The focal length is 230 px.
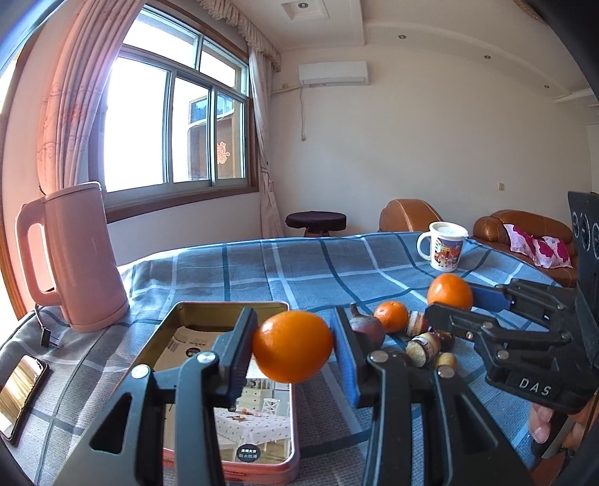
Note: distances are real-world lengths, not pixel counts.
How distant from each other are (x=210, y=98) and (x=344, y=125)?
144.9 cm

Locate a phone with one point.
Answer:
(20,392)

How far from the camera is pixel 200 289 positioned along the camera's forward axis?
0.383 metres

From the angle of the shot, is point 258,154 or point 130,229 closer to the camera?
point 130,229

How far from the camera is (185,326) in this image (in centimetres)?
28.1

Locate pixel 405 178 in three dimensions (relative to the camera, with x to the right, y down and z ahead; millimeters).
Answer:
(1234, -843, 2189)

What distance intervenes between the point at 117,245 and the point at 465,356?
130.7 cm

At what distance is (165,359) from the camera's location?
21.2 centimetres

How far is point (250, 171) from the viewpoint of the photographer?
7.431ft

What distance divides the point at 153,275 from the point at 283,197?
93.22 inches

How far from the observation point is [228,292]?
0.384 meters

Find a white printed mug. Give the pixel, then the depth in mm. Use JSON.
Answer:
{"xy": [445, 250], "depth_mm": 427}

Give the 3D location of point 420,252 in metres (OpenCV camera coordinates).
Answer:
(0.307, -0.008, 0.489)

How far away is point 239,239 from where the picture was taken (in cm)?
211.1

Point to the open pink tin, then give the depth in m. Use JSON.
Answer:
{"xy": [262, 424], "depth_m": 0.155}

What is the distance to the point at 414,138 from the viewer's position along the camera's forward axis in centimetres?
201.0

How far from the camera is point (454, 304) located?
12.5 centimetres

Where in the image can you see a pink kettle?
(80, 257)

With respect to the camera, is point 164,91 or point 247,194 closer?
point 164,91

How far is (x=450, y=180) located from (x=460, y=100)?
3.439ft

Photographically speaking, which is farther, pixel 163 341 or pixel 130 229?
pixel 130 229

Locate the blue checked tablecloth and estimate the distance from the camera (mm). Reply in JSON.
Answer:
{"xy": [299, 269], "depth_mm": 444}
